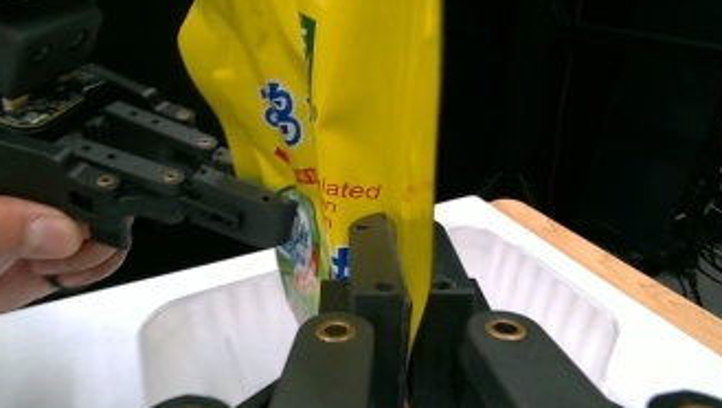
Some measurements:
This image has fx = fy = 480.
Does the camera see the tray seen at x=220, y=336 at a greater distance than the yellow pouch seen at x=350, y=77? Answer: Yep
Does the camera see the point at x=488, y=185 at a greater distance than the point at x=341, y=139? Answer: Yep
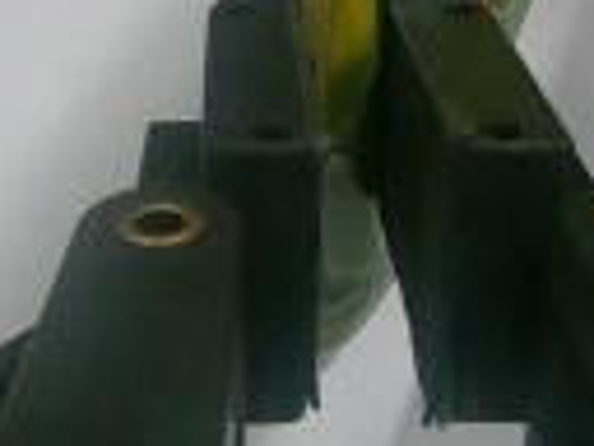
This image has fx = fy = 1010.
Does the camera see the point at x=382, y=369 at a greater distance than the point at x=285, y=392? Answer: Yep
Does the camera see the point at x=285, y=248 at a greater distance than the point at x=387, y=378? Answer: Nope
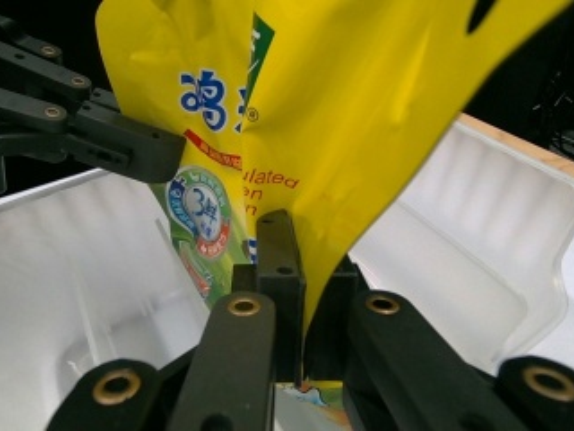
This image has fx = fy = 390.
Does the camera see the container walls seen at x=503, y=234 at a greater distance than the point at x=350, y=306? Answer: Yep
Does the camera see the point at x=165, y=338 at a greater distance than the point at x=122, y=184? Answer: Yep
